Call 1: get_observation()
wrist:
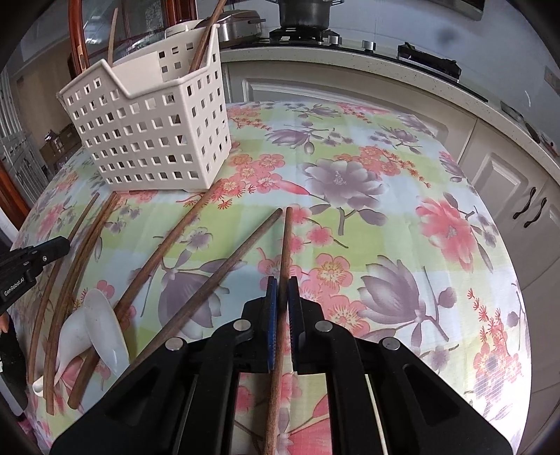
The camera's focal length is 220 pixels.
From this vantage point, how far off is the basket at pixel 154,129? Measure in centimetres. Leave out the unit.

13.4

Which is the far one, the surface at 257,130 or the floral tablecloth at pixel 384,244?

surface at 257,130

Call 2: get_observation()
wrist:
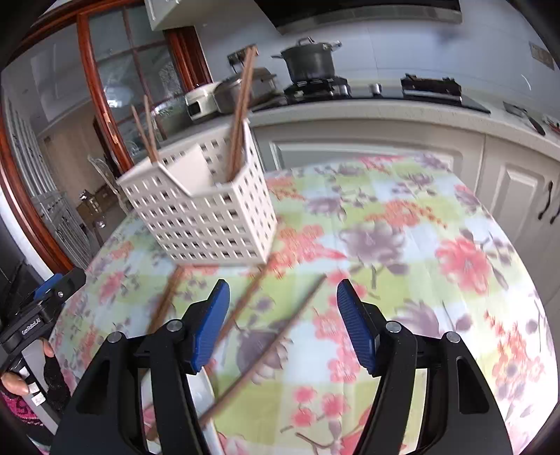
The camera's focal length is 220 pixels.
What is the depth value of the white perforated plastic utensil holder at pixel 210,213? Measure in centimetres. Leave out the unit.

20.3

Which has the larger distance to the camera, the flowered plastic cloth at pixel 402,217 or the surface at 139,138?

surface at 139,138

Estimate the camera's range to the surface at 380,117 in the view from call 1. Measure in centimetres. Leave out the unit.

31.3

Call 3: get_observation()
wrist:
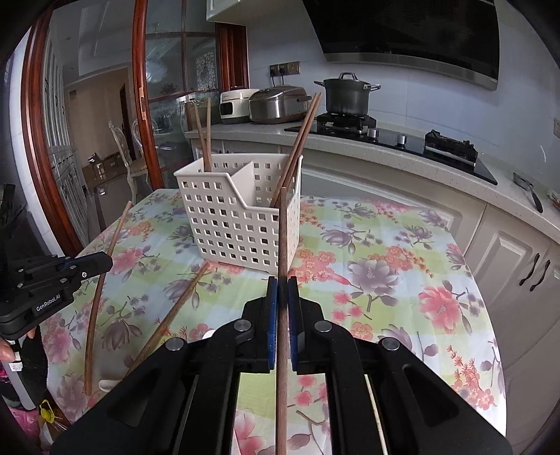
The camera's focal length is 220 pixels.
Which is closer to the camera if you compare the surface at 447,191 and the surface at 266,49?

surface at 447,191

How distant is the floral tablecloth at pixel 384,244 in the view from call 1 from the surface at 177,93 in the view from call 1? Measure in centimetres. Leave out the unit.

18.7

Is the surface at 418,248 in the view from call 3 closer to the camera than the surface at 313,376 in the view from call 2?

nope

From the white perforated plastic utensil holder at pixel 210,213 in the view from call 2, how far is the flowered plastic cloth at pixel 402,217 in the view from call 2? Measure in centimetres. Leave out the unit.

23.4

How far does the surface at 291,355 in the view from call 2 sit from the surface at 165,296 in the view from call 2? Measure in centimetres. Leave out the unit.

18.0

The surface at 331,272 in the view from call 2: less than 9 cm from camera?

nope

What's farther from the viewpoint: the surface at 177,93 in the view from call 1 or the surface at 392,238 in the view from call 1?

surface at 392,238 in the view from call 1

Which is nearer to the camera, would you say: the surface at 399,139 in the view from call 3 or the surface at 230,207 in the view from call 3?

surface at 230,207 in the view from call 3

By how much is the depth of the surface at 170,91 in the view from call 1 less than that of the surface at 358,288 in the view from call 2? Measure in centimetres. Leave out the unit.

8.5

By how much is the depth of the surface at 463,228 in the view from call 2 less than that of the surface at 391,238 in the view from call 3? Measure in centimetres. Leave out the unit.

15.7

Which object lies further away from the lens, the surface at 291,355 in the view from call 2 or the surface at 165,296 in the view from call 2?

surface at 165,296 in the view from call 2

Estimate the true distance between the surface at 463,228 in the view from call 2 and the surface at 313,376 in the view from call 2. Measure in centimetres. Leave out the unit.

24.7

